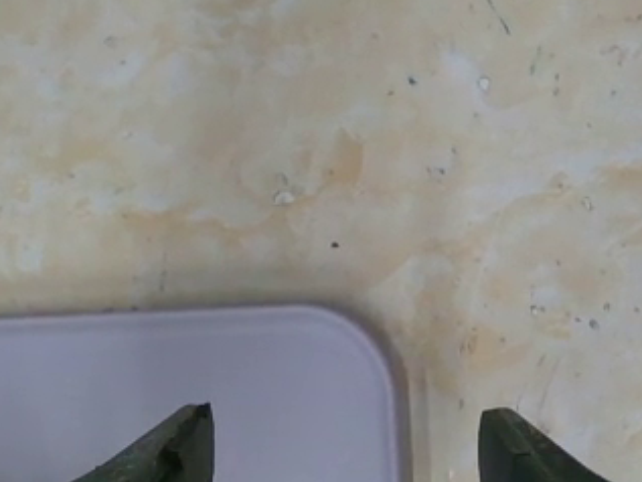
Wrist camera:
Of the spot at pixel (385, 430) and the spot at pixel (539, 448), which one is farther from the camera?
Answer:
the spot at pixel (385, 430)
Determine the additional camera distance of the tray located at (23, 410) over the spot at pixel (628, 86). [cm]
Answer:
around 4.4 cm
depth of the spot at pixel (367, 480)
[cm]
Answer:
around 28.3 cm
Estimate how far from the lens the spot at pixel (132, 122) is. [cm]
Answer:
around 32.1 cm
